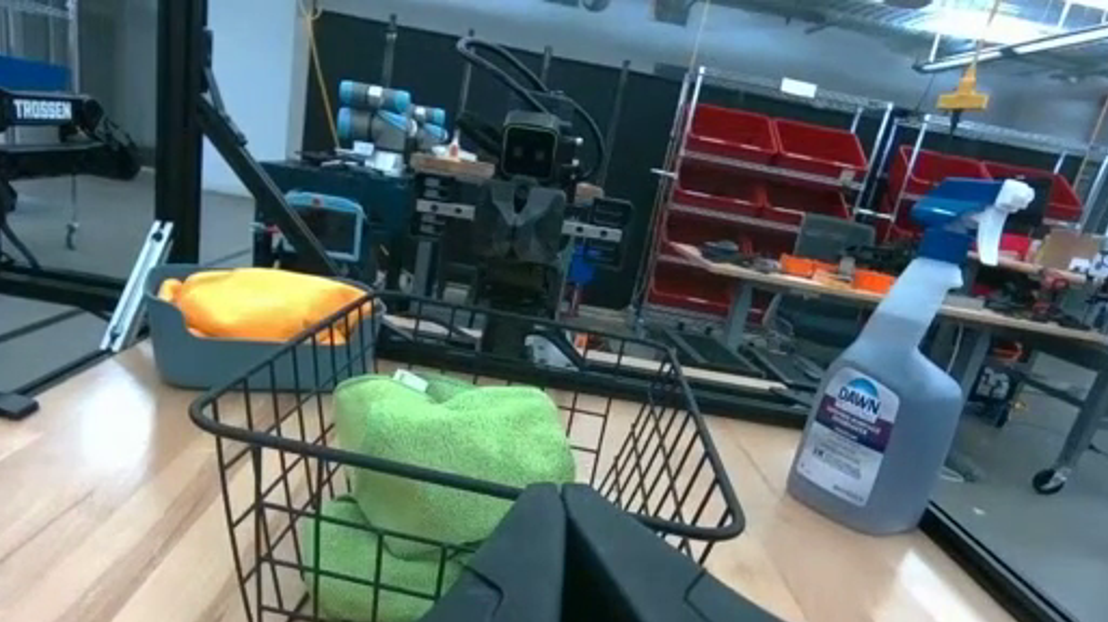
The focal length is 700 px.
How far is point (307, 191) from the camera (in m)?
2.544
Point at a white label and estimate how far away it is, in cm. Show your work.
Pixel: (845, 443)
Endpoints: (828, 490), (870, 376)
Size in pixels = sqrt((870 - 828)**2 + (490 - 376)**2) = 121 px
Real size ~ 9.4 cm
Distance = focal length * real size / size in pixels = 700 * 9.4 / 121 = 54.4 cm
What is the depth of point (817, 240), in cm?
342.5
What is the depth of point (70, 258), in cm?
346.3
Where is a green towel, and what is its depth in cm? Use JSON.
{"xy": [480, 433], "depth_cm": 35.1}
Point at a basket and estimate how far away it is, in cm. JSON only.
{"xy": [633, 385], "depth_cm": 74.3}
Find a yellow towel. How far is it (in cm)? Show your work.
Pixel: (249, 303)
Endpoints: (171, 304), (350, 304)
Size in pixels = 350 - 171 = 179 px
Real size ~ 14.8 cm
Distance = focal length * real size / size in pixels = 700 * 14.8 / 179 = 57.9 cm
